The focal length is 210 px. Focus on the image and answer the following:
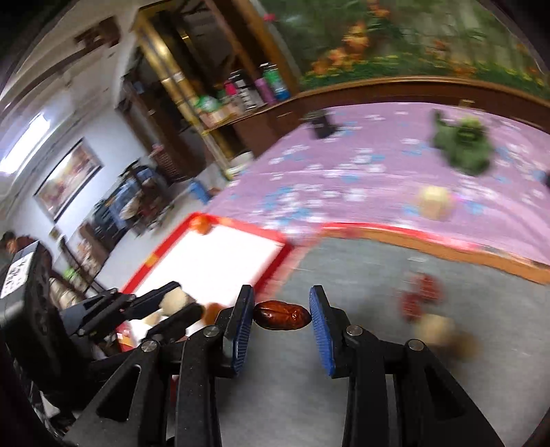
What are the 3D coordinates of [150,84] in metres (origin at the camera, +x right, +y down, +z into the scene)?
(-2.325, -2.725, 2.506)

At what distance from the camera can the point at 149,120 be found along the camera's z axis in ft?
9.110

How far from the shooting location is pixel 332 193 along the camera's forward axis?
0.305 meters

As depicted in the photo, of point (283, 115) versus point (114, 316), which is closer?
point (114, 316)

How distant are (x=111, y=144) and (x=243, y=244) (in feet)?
17.740

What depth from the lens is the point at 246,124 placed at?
1502mm

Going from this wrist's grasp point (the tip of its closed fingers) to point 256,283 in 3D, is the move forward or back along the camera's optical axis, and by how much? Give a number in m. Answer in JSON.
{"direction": "forward", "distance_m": 0.090}

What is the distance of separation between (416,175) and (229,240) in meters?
0.302

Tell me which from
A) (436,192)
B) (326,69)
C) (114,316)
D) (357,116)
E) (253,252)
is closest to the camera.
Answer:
(114,316)

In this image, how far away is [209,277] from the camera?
0.285 m

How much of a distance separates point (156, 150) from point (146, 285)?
4.440m

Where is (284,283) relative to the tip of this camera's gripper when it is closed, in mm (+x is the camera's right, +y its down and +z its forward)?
(3, 14, 95)

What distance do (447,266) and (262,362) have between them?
19.4cm

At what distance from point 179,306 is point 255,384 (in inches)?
3.84

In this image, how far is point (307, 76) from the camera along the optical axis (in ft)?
3.685

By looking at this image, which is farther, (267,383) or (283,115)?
(283,115)

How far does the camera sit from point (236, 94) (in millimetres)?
1544

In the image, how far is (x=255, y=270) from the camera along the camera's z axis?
258 mm

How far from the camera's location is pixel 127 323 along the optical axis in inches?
11.12

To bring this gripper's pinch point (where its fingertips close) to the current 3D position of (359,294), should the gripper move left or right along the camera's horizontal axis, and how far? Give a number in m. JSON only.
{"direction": "right", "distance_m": 0.071}

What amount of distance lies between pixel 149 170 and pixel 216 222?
339.1 cm

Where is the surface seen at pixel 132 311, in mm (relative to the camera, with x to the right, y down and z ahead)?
(-125, 63, 139)

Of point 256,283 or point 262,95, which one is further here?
point 262,95

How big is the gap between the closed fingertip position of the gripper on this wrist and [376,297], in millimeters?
96

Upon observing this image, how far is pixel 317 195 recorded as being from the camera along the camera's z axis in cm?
31.6

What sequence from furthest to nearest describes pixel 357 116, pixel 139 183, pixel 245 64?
1. pixel 139 183
2. pixel 245 64
3. pixel 357 116

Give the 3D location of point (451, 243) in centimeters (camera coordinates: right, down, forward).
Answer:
(16.9, 0.7, 15.8)
